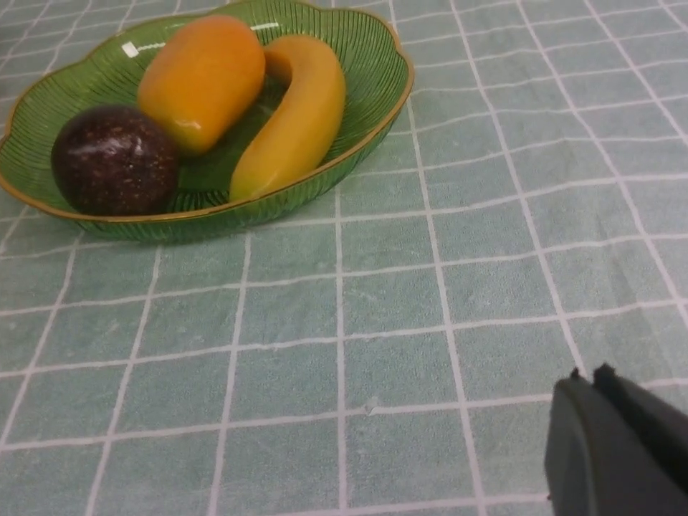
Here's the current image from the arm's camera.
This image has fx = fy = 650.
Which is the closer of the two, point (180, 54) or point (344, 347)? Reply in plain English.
Point (344, 347) is closer.
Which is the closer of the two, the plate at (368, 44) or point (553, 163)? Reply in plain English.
Point (553, 163) is closer.
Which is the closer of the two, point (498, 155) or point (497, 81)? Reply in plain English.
Point (498, 155) is closer.
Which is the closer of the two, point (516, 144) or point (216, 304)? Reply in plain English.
Point (216, 304) is closer.
